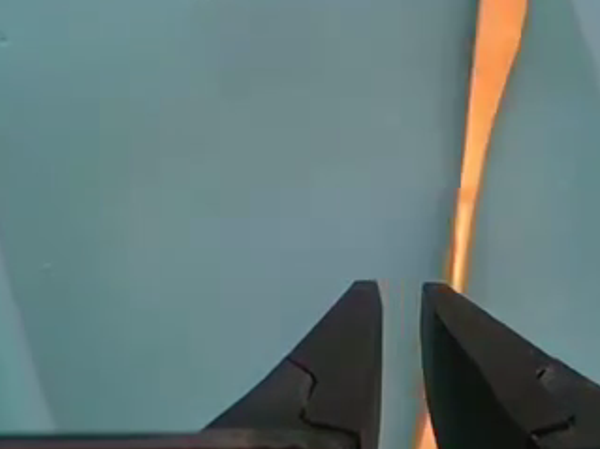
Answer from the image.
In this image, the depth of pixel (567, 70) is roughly 17 cm.
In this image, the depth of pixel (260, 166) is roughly 17 cm.
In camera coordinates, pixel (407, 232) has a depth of 17 cm.
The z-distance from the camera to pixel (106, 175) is 18 cm.
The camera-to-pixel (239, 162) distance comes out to 17 cm.
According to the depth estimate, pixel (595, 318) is 17 cm from the camera.
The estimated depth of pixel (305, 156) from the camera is 17 cm.
